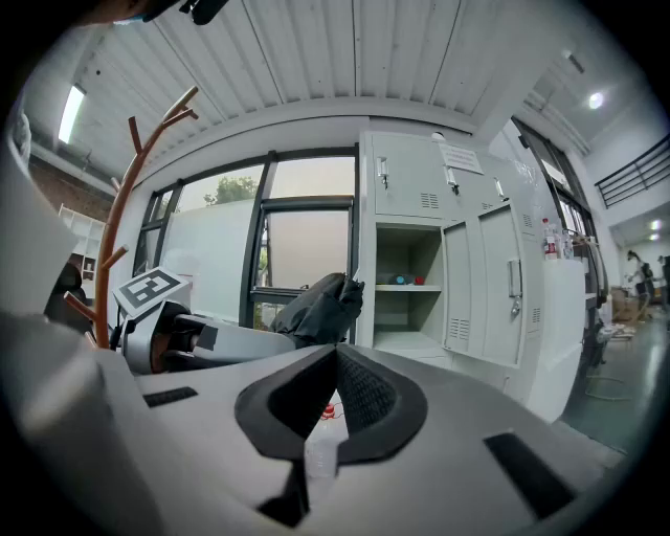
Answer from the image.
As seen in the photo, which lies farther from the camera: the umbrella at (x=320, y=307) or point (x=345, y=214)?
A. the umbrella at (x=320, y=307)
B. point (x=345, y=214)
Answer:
B
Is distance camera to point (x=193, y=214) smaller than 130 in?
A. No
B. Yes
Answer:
B
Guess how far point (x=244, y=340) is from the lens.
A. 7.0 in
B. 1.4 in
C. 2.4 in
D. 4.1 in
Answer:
D
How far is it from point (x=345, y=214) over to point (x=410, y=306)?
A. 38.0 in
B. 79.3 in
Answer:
A
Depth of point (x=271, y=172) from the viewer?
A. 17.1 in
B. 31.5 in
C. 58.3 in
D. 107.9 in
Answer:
C
